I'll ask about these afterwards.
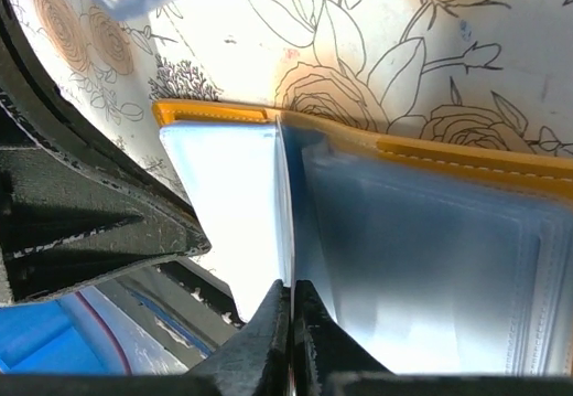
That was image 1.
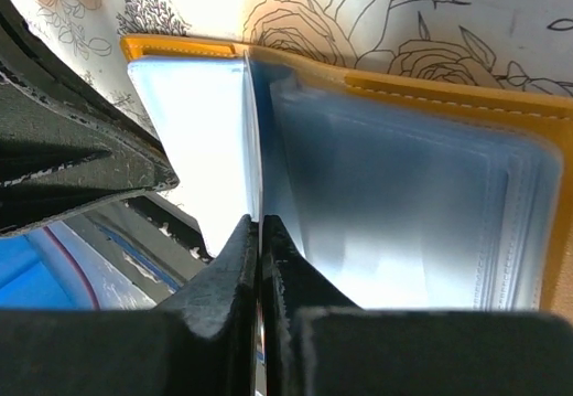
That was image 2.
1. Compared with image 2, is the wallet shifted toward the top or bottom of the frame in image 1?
Bottom.
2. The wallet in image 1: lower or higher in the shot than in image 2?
Lower.
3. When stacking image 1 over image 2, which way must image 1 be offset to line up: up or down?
Up.
